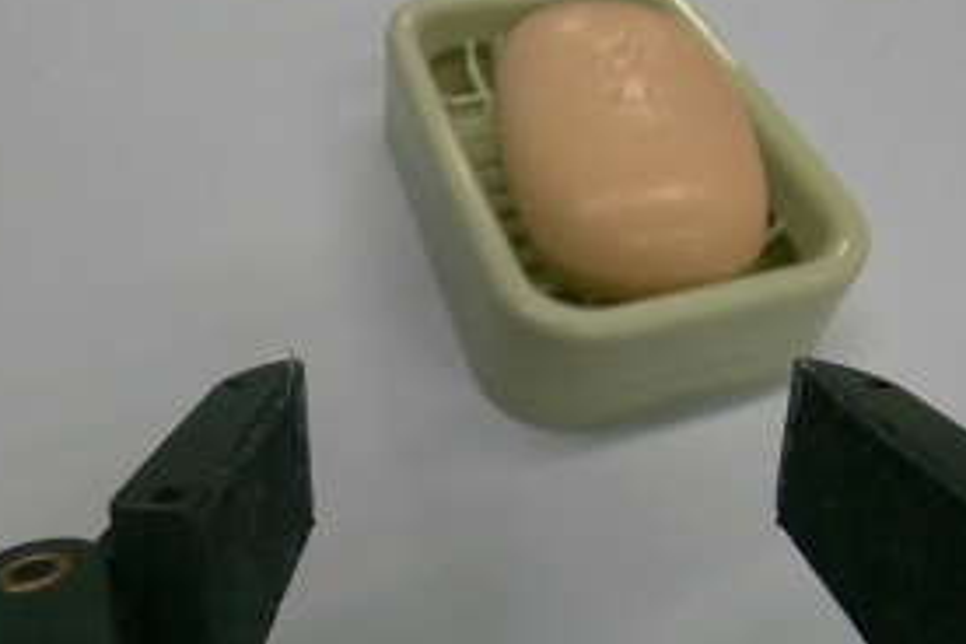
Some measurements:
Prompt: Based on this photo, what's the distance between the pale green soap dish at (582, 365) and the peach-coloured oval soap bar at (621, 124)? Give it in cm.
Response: 5.2 centimeters.

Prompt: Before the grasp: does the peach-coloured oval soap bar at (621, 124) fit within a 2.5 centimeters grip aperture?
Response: No.

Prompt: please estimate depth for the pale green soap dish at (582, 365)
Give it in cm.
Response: 14.9 centimeters.

